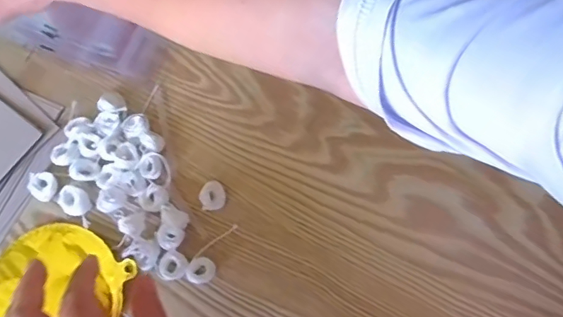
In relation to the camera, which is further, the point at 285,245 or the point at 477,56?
the point at 285,245

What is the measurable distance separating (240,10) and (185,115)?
15.9 centimetres

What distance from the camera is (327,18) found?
251mm

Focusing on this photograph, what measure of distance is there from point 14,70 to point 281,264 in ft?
0.964

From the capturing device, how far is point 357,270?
0.363m

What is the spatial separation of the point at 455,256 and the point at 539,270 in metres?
0.061

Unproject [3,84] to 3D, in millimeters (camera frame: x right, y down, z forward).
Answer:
(-245, -65, 421)

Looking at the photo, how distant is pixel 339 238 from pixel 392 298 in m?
0.059

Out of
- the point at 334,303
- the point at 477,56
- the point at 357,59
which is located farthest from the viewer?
the point at 334,303

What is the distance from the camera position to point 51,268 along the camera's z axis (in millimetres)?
368

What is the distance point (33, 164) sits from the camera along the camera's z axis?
0.392 m

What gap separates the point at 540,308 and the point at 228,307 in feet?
0.752

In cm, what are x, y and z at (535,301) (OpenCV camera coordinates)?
(18.6, 10.5, 35.0)

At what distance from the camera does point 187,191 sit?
0.387 metres

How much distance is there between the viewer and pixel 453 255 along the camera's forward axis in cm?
36.2

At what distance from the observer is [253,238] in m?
0.373

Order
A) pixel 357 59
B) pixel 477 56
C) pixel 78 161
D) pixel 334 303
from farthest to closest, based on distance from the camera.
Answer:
1. pixel 78 161
2. pixel 334 303
3. pixel 357 59
4. pixel 477 56

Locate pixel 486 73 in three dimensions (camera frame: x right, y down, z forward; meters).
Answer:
(0.093, -0.038, 0.217)

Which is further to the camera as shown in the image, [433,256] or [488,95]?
[433,256]

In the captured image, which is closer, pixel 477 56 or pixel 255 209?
pixel 477 56

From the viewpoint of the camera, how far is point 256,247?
1.218 ft

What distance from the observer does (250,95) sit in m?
0.406

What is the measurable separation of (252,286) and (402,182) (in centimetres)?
14.2
